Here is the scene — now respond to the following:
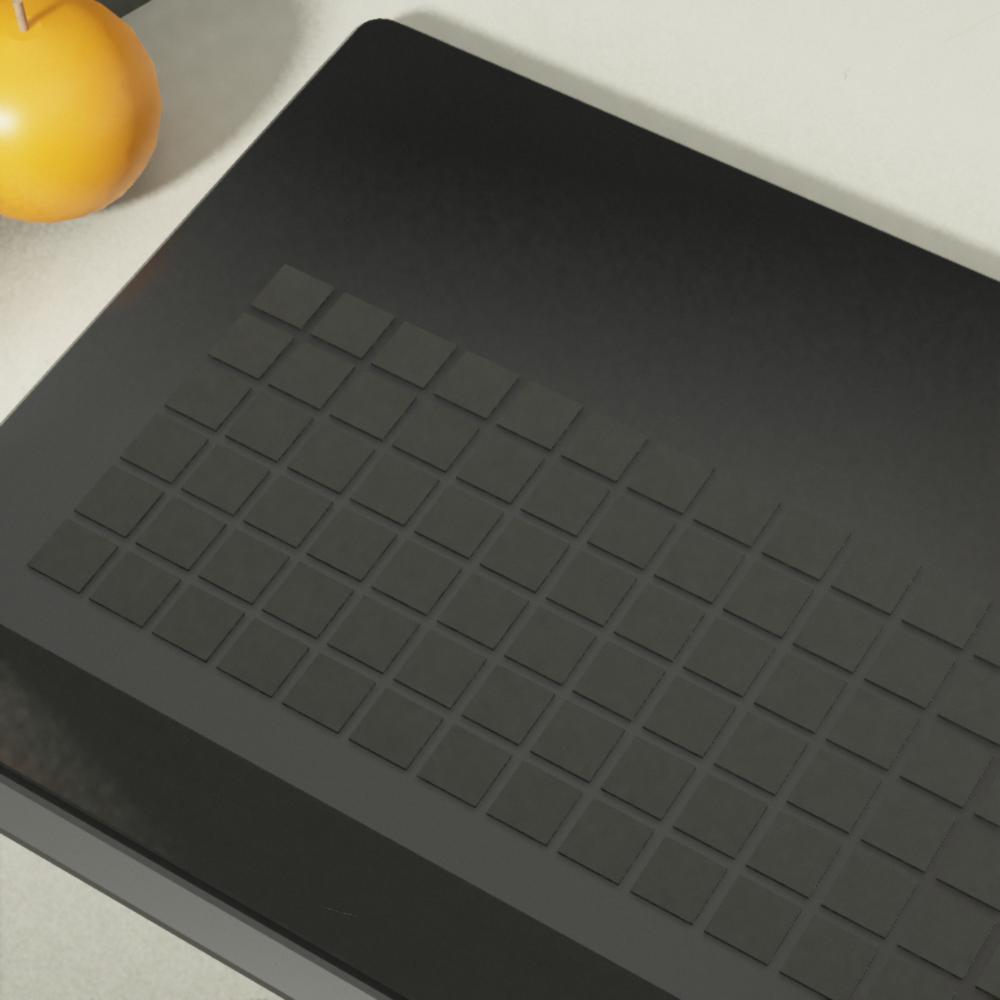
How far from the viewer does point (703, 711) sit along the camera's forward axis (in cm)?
62.6

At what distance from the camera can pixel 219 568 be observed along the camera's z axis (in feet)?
2.146

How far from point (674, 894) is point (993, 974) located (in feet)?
0.235

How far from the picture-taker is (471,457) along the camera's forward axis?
2.200 ft

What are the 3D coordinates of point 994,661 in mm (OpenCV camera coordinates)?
(116, 38, 631)

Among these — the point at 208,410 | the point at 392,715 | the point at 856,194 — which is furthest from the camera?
the point at 856,194

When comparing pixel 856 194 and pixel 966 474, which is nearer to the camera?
pixel 966 474

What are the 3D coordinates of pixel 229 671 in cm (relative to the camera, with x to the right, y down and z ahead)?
(-6.4, 4.1, 63.7)

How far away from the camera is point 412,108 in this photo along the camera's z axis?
2.431ft

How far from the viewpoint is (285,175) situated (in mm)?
728

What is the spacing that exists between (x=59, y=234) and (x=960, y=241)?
0.803ft

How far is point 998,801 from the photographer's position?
0.610 metres

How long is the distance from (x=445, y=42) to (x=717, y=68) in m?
0.078

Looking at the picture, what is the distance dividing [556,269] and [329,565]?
10.8cm

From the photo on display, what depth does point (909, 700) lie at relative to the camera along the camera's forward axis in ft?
2.055

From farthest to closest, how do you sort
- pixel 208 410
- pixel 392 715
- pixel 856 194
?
pixel 856 194 → pixel 208 410 → pixel 392 715

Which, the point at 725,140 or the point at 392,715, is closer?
the point at 392,715

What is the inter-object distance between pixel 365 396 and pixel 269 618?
0.227 ft

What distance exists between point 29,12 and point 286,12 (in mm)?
100

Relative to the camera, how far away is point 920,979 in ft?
1.921

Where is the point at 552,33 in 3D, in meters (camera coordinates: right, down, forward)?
(0.015, -0.134, 0.773)

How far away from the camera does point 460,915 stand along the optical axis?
1.743 feet

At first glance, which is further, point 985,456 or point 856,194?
point 856,194
